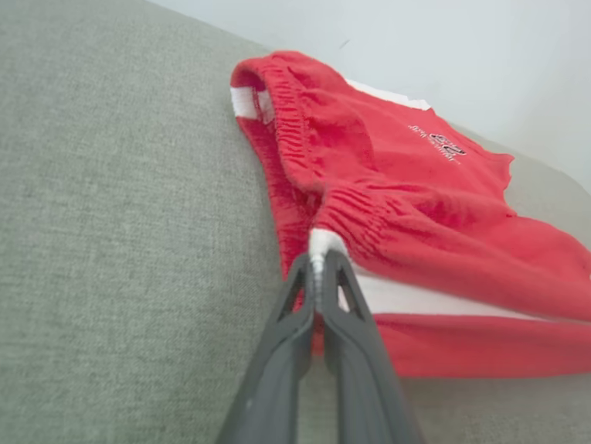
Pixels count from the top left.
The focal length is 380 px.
> What is the depth value of the surface at (332, 51)?
about 577 mm
> What is the depth value of the surface at (477, 97)?
about 668 mm
> What is the depth value of the surface at (239, 355)?
about 140 mm
> What is the depth value of the surface at (409, 72)?
about 619 mm
> What is the depth value of the surface at (168, 149)?
about 195 mm
> What is the depth value of the surface at (149, 264)?
about 149 mm
